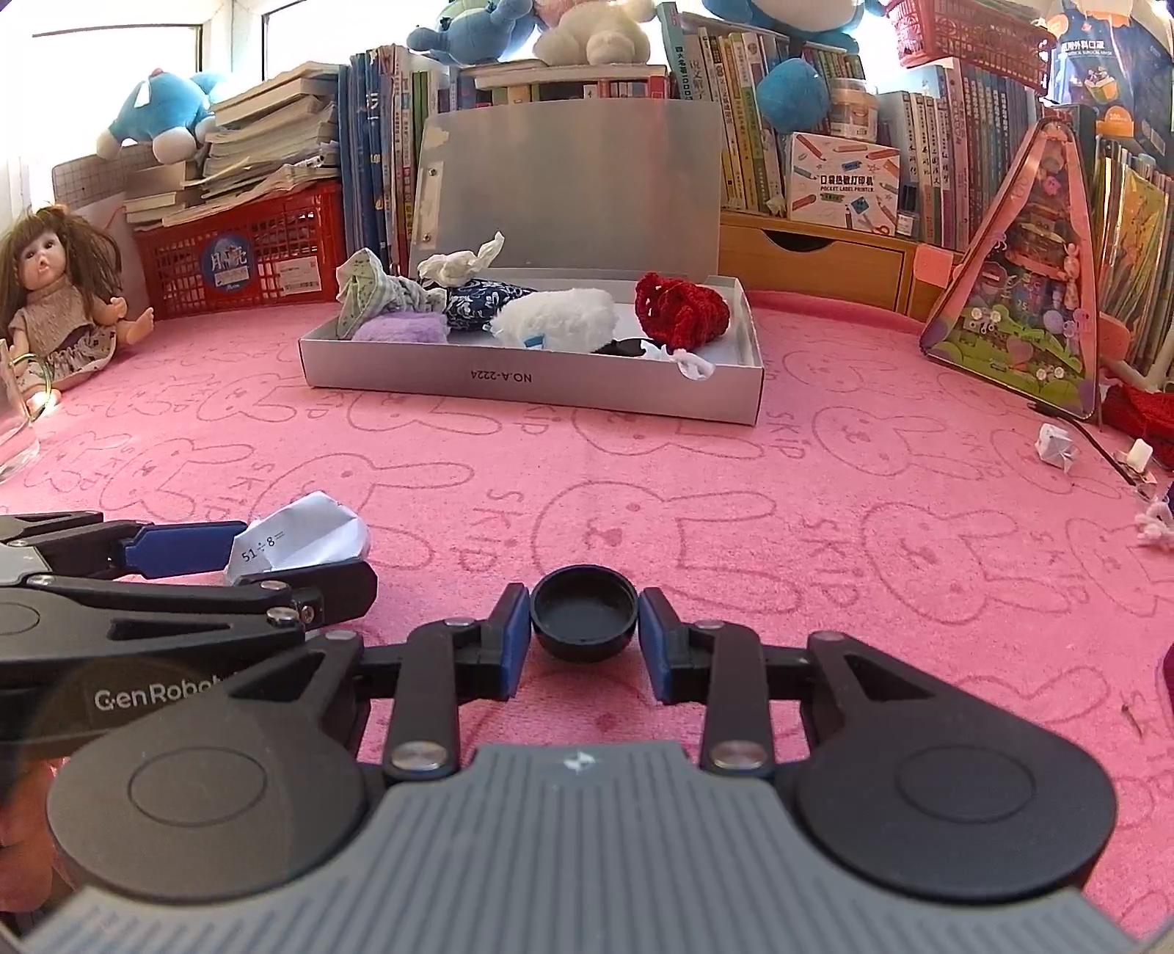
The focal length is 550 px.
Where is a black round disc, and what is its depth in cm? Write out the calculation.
Position in the image: (580, 607)
Endpoints: (584, 565), (584, 663)
Size in pixels = 663 − 565 = 98 px
Real size ≈ 2.9 cm
Depth = focal length × real size ÷ size in pixels = 550 × 2.9 ÷ 98 = 16.3 cm
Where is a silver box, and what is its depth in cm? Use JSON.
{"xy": [601, 194], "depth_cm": 48.8}
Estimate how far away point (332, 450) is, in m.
0.276
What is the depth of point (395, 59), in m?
0.447
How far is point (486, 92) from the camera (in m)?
0.489
